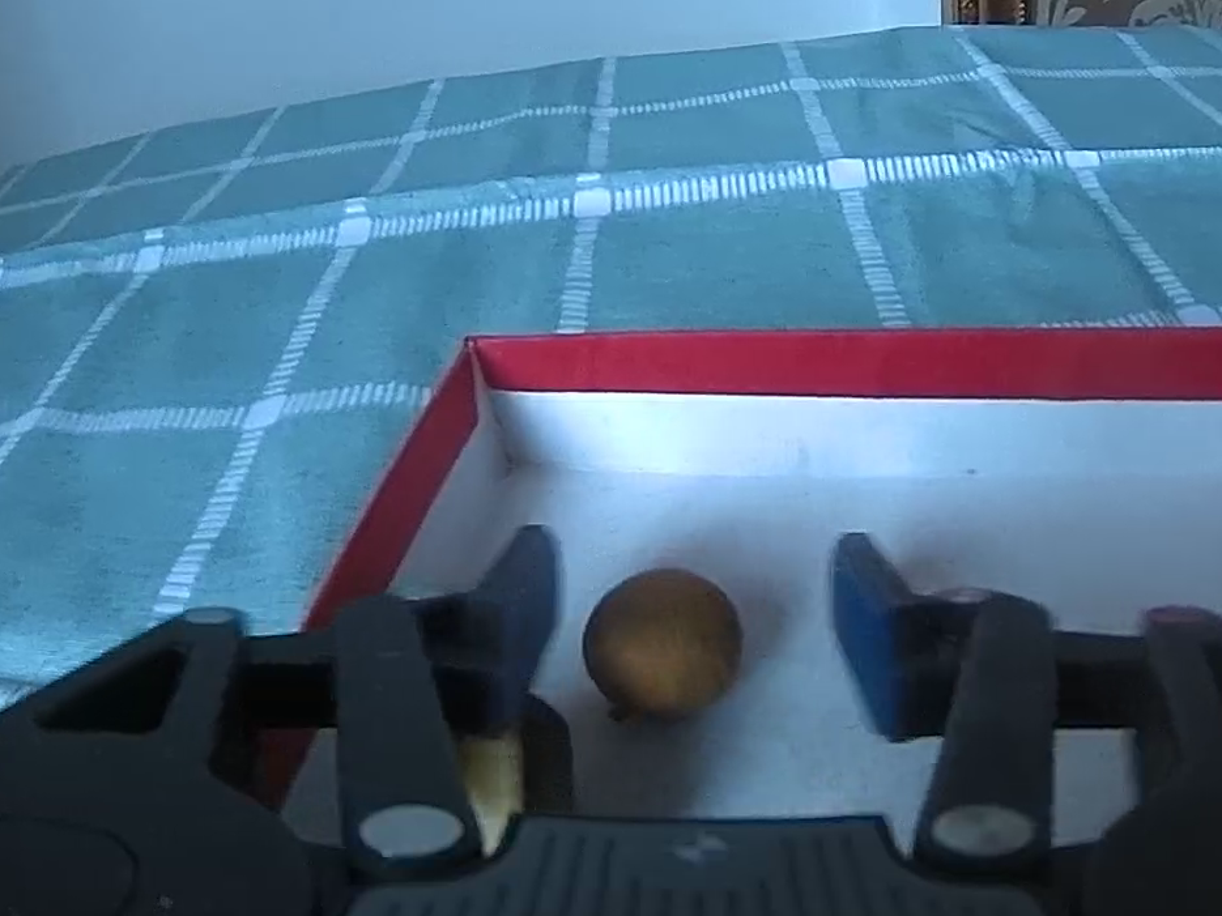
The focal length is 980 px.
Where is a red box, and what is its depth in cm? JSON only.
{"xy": [1054, 359], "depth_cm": 19.8}
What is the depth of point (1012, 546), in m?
0.188
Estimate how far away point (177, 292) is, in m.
0.325
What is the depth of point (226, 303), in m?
0.312
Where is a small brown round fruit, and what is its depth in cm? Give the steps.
Pixel: (663, 642)
Edges: (580, 644), (743, 644)
Size in the image = 743 − 580 = 163 px
Actual size ≈ 2.7 cm
Depth = focal length × actual size / size in the image = 980 × 2.7 / 163 = 16.2 cm
